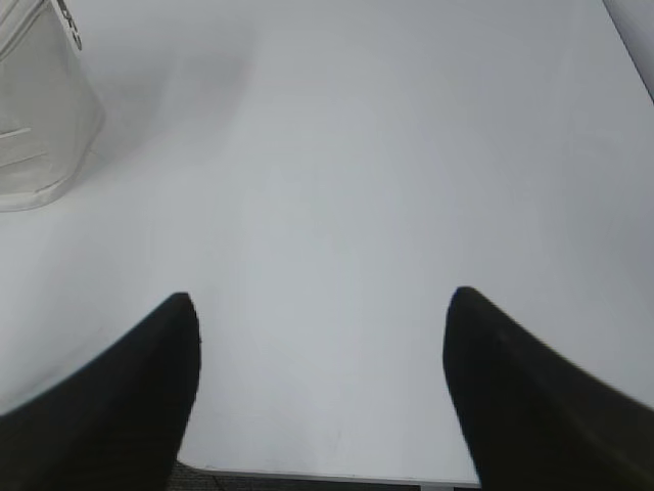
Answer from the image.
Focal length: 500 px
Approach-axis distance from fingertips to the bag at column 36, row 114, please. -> Roughly 282 millimeters ahead of the tips.
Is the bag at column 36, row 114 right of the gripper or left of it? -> left
